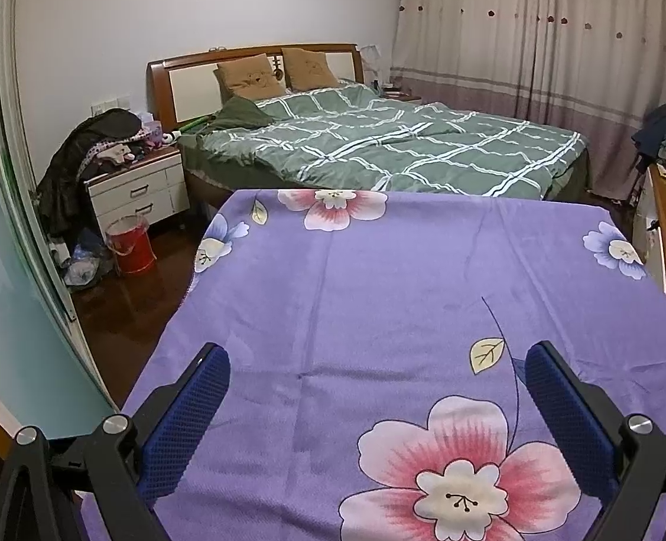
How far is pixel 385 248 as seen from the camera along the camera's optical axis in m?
0.450

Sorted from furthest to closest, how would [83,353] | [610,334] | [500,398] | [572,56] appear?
[572,56] > [83,353] > [610,334] > [500,398]

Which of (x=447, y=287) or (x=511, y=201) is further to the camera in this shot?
(x=511, y=201)

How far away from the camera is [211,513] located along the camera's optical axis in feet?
0.630

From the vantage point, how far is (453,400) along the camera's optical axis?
0.859 feet

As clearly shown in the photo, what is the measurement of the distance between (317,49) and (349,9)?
566 mm

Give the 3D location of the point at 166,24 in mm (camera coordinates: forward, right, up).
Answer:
(1705, -1091, 1487)

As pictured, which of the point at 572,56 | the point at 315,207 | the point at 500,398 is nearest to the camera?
the point at 500,398

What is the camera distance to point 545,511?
0.562ft

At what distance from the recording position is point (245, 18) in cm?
204.7

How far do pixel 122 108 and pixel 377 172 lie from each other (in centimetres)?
154.8

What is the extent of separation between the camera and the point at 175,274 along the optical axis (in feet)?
5.648

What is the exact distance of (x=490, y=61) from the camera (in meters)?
2.582

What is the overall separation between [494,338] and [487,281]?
0.091 m

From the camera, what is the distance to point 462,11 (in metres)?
2.509

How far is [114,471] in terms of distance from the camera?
5.5 centimetres

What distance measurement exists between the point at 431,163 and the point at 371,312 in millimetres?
1005

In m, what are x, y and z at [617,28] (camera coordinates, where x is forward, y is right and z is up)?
(1.667, 2.141, 1.856)

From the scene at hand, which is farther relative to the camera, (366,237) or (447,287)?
(366,237)

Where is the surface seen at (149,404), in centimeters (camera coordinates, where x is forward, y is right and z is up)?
(8.1, -4.8, -3.5)

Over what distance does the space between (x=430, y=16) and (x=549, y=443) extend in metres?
3.635

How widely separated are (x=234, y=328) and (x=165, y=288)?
1482mm

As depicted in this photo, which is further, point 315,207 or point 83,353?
point 83,353
